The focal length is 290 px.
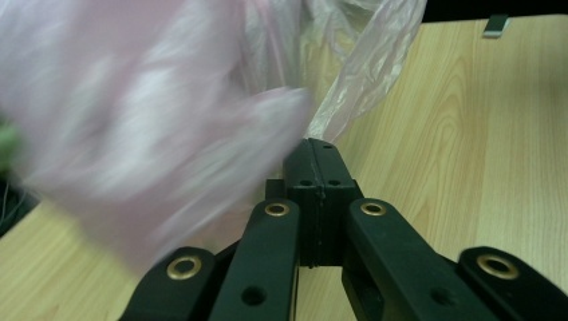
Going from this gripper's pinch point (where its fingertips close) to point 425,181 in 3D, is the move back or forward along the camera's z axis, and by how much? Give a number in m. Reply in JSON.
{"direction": "forward", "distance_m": 0.155}

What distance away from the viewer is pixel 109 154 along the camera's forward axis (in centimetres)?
7.7

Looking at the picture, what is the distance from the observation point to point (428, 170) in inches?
10.79

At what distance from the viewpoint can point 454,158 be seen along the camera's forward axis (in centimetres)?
27.4

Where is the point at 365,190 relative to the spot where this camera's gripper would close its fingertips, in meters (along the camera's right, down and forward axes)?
(0.068, 0.027, 0.168)

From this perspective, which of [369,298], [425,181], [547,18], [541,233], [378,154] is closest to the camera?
[369,298]

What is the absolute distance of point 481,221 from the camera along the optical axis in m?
0.23

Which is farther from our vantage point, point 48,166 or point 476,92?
point 476,92

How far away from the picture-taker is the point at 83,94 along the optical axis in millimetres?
78

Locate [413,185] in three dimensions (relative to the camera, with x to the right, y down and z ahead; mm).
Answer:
(119, 23, 268)

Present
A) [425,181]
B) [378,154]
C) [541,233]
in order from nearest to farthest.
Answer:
[541,233]
[425,181]
[378,154]

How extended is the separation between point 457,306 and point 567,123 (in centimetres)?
32.5

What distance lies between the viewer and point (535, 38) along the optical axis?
356mm

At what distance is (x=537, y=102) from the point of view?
291 millimetres

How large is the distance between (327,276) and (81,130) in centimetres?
20.7

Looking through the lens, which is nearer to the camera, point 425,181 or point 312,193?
point 312,193

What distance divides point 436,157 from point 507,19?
27.0 centimetres

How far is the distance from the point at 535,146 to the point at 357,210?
10.95 inches

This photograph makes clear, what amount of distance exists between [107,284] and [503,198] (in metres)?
0.37

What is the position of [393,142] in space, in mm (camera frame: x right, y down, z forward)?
(116, -20, 309)

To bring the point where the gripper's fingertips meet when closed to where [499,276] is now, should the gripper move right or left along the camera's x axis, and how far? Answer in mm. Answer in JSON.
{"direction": "right", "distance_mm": 31}

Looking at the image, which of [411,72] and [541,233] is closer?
[541,233]

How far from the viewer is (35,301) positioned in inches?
11.68

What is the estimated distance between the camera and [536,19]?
14.94 inches

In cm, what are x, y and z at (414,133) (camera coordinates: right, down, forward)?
(13.9, -3.0, 30.9)

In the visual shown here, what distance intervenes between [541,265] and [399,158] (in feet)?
0.44

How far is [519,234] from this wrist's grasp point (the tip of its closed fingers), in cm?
20.3
